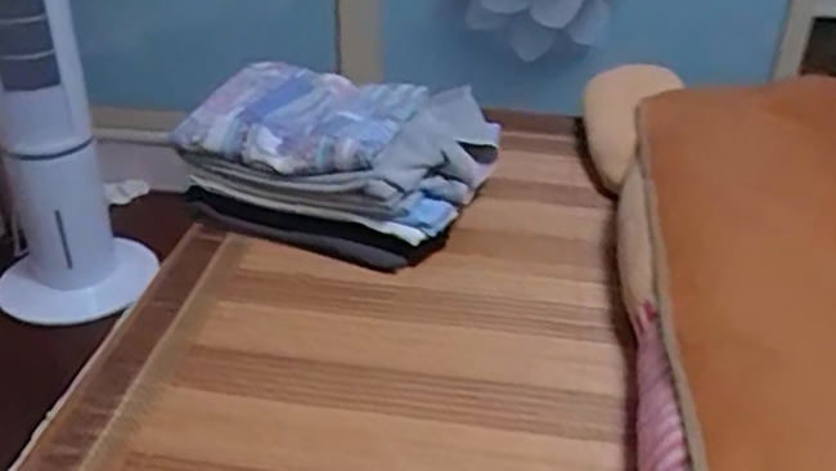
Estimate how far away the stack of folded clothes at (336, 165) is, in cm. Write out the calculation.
Endpoints: (171, 136), (490, 175)
Actual size ≈ 42.7 cm
Size in pixels = √((490 − 171)² + (175 − 136)²) = 321 px
Focal length ≈ 820 px
Depth = focal length × actual size ÷ size in pixels = 820 × 42.7 ÷ 321 = 109.1 cm
